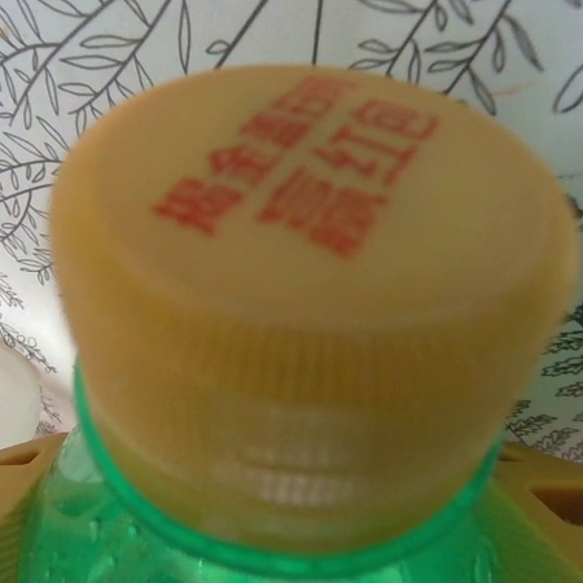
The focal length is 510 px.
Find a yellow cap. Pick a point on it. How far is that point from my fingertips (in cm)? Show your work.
Where the fingertips would meet: at (261, 457), depth ≈ 9.4 cm
Yellow cap: at (318, 264), depth ≈ 5.3 cm
Ahead = object depth − fingertip depth = 5.3 − 9.4 = -4.1 cm
Right of the fingertips ≈ 0.6 cm
Down from the fingertips ≈ -3.5 cm
Straight-line distance = √(ahead² + right² + down²) = √((-4.1)² + 0.6² + (-3.5)²) = 5.4 cm
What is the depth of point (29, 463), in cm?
7.7
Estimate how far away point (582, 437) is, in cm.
7.8
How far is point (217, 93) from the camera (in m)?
0.062
